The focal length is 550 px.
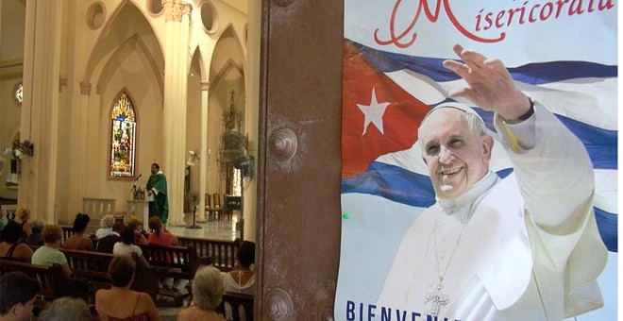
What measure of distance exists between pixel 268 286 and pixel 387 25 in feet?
2.24

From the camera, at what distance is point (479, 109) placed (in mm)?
1110

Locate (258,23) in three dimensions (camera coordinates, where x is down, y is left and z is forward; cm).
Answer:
(-193, 75, 779)

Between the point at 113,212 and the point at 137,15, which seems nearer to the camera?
the point at 113,212

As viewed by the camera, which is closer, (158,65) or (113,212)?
(113,212)

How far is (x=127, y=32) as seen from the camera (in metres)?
18.9

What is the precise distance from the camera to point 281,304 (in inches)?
52.0

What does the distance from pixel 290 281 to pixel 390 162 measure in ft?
1.23

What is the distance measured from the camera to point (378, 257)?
1.25 m

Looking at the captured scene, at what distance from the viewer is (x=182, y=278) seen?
617 cm

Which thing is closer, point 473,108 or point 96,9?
point 473,108

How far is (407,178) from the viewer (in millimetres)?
1200

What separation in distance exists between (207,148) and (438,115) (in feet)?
70.4

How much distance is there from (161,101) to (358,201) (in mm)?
20776

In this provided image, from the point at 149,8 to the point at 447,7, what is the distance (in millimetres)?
16547

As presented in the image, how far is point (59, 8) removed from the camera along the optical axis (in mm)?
12805

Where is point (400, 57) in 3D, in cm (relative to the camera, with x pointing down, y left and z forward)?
(-23, -20, 124)

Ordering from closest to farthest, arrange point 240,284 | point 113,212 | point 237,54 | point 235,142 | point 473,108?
point 473,108, point 240,284, point 235,142, point 113,212, point 237,54

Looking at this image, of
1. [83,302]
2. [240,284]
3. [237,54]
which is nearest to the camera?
[83,302]

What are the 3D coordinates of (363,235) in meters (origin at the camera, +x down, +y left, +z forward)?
(0.17, -0.12, 1.26)

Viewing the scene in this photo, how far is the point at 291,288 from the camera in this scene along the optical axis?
1321 millimetres

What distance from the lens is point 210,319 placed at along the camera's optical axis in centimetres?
291

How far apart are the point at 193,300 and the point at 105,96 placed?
1747 cm
